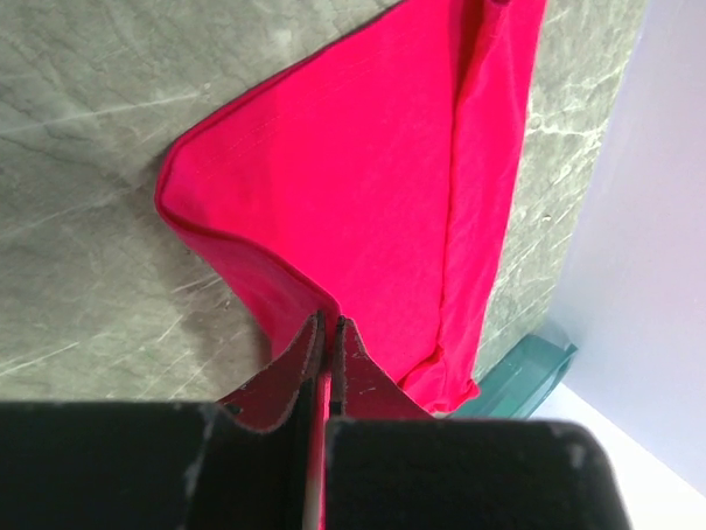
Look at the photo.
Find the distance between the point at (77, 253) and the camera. approximately 7.5 inches
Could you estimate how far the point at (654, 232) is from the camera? approximately 22.4 inches
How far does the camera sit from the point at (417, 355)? approximately 20.7 inches
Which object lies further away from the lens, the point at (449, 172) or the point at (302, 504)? the point at (449, 172)
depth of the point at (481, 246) approximately 17.7 inches
